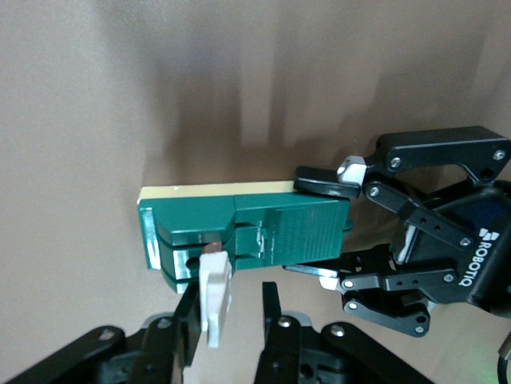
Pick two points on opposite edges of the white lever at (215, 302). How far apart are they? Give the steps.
Actual span ≈ 4.9 cm
Edges: (215, 243), (215, 348)
Span in pixels = 348 − 243 = 105 px
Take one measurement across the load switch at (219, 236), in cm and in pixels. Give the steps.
Actual span ≈ 11.9 cm
Edges: (143, 240), (347, 232)
Span in pixels = √((347 − 143)² + (240 − 232)²) = 204 px
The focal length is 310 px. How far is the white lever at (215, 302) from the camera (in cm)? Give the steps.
Distance from the camera = focal length × actual span ÷ span in pixels = 310 × 4.9 ÷ 105 = 14.5 cm
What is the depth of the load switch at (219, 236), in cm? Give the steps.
Distance from the camera = focal length × actual span ÷ span in pixels = 310 × 11.9 ÷ 204 = 18.1 cm
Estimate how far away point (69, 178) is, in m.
0.169
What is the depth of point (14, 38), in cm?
13.7
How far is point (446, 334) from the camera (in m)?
0.301
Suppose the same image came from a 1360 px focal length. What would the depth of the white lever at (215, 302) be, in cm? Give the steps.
Distance from the camera = focal length × actual span ÷ span in pixels = 1360 × 4.9 ÷ 105 = 63.5 cm
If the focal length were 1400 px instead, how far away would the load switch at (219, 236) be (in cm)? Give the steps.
Distance from the camera = focal length × actual span ÷ span in pixels = 1400 × 11.9 ÷ 204 = 81.7 cm
